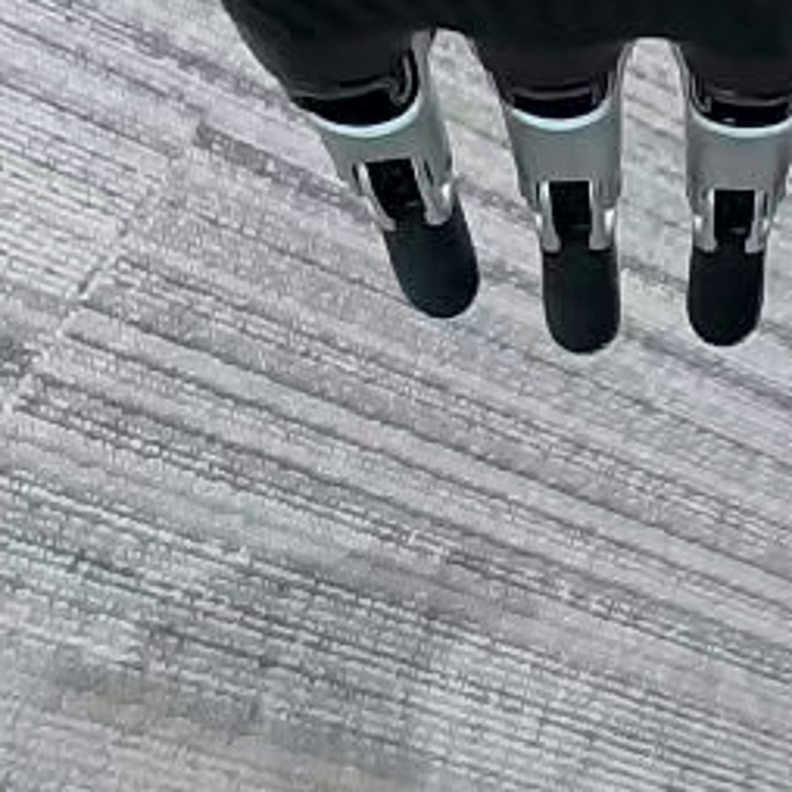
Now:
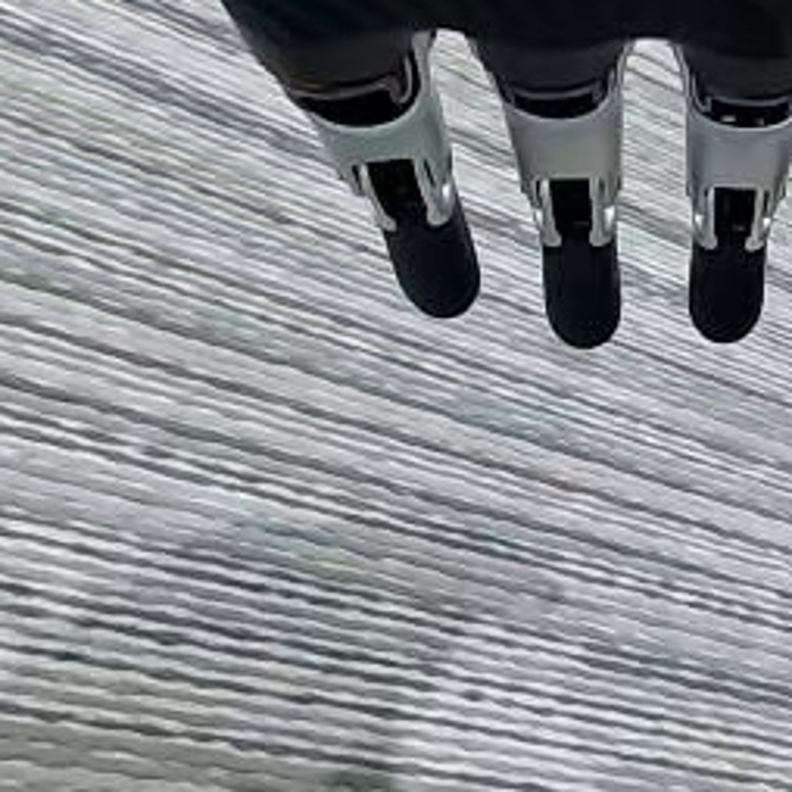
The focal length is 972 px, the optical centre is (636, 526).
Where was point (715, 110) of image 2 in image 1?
on the gripper
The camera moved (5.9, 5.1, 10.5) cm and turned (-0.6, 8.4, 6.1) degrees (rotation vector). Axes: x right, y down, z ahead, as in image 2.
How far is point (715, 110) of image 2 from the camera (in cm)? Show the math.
Same point in image 1: it moves with the camera, so can't triangulate
Depth by eye ≈ 14.3 cm
